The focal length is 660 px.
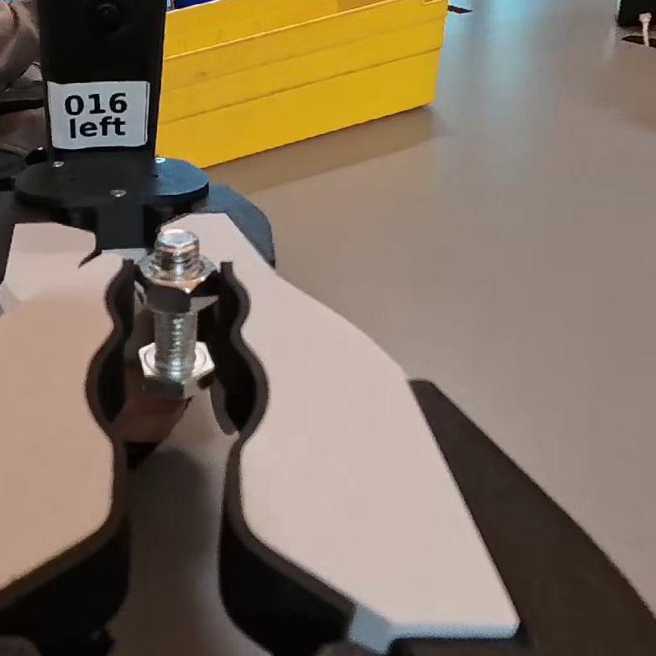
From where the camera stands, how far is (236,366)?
0.338 feet

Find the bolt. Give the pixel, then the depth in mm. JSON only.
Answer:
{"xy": [173, 331], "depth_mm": 142}

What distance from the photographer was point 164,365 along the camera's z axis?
147 millimetres

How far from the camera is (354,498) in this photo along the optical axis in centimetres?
8.1

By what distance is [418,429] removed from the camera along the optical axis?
0.305 ft

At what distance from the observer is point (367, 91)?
60.6cm

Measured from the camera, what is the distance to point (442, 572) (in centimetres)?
7.5

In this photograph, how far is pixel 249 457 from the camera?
83 millimetres

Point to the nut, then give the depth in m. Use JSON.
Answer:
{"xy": [173, 278], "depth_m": 0.135}

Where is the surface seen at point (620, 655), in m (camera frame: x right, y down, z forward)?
(0.026, 0.030, 0.071)

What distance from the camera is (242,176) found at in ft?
1.815

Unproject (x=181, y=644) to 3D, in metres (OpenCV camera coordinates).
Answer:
(-0.052, 0.106, 0.222)
